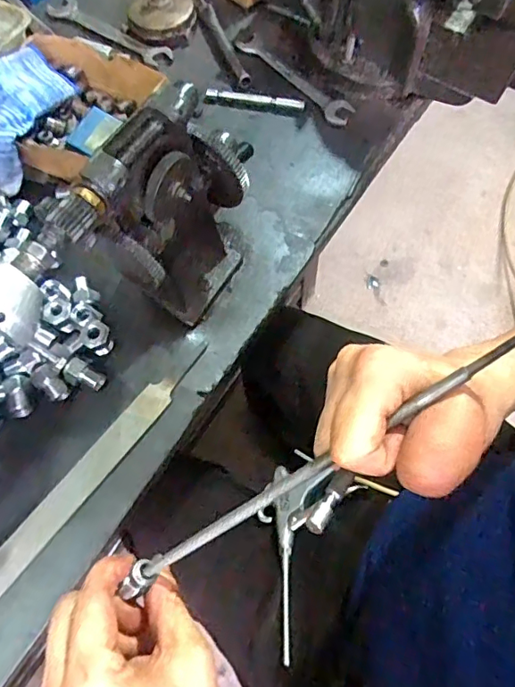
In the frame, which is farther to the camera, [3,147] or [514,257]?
[514,257]

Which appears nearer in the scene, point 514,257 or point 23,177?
point 23,177

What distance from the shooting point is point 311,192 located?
519 mm

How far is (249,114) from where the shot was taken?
55.3cm

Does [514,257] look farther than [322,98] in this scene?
Yes

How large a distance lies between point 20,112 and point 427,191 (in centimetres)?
99.5

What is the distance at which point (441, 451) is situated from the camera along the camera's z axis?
0.211 meters

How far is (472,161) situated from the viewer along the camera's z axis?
124.4 cm

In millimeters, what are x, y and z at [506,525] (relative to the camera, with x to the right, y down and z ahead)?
(136, 98, 282)

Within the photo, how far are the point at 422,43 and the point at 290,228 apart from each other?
24.5cm

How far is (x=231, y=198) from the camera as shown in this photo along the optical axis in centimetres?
40.3

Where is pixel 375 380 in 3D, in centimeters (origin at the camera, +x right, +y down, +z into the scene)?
(5.1, 1.5, 22.2)

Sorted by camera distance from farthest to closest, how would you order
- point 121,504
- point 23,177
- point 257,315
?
point 23,177 > point 257,315 > point 121,504

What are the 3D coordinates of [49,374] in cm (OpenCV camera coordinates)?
(-16.3, 2.3, 42.3)

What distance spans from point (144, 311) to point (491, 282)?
0.956 meters

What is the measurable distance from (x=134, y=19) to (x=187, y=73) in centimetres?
9.5

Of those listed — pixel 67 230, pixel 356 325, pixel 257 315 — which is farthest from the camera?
pixel 356 325

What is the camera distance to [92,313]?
439 millimetres

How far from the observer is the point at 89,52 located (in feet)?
1.736

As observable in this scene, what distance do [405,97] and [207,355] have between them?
37.7 cm

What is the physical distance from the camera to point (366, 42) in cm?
53.4

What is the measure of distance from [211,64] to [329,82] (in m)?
0.137

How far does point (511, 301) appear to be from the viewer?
1146 mm
